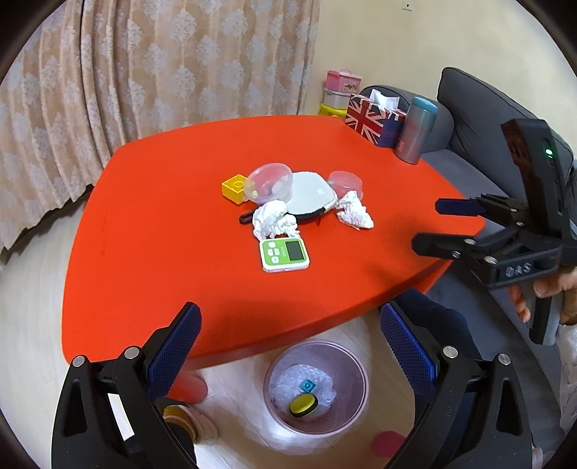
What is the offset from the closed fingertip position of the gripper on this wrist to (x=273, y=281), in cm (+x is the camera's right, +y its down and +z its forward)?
(-1.7, 0.1, 8.1)

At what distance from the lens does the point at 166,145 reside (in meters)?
0.385

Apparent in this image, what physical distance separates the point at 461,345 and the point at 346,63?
172.6cm

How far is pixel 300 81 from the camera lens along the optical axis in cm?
113.1

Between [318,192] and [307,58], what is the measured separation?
1.315m

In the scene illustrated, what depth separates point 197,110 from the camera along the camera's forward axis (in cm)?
96.3

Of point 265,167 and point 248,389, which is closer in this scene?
point 265,167

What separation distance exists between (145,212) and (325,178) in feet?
0.908

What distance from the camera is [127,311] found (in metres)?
0.166

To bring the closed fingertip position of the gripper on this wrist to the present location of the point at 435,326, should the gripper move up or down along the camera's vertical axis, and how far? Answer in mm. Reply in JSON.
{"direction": "down", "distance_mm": 122}

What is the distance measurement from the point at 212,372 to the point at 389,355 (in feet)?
1.836

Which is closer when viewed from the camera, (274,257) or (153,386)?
(153,386)

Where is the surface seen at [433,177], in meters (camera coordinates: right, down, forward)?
(0.333, -0.157, 0.426)

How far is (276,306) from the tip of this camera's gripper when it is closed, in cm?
6.9

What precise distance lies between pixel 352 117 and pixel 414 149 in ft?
0.671

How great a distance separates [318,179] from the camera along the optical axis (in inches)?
11.39

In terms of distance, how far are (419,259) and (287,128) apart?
410 millimetres

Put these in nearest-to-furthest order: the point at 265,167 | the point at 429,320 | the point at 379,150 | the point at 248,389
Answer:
the point at 265,167 < the point at 429,320 < the point at 379,150 < the point at 248,389

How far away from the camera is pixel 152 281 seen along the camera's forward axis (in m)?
0.192

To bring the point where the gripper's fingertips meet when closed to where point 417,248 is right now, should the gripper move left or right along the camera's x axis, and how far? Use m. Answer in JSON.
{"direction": "right", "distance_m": 0.098}

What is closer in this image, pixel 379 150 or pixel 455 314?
pixel 455 314

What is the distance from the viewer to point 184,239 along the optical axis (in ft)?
0.762

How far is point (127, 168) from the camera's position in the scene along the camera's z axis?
325 millimetres

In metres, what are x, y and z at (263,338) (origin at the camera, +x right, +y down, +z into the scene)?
(-0.023, 0.080, 0.175)

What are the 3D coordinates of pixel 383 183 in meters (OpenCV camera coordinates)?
(0.164, -0.110, 0.363)

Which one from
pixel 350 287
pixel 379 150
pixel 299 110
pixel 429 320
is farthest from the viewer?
pixel 299 110

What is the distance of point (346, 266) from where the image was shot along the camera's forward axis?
234mm
